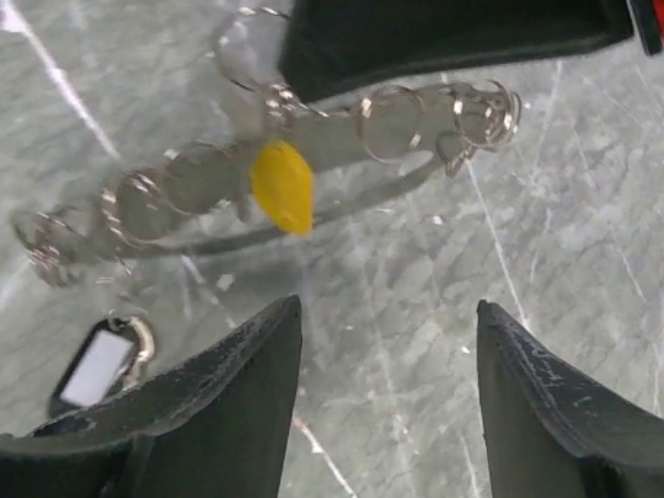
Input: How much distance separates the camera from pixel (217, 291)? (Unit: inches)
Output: 11.5
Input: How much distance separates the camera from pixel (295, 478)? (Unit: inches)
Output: 10.7
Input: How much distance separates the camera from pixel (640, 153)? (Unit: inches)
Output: 14.4
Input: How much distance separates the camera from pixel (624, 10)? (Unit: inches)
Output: 3.9
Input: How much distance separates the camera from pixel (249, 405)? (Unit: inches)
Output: 4.1
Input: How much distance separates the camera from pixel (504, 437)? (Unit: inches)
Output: 4.0
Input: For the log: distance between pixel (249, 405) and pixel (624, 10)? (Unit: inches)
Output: 3.6
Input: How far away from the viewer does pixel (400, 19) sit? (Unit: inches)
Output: 5.0
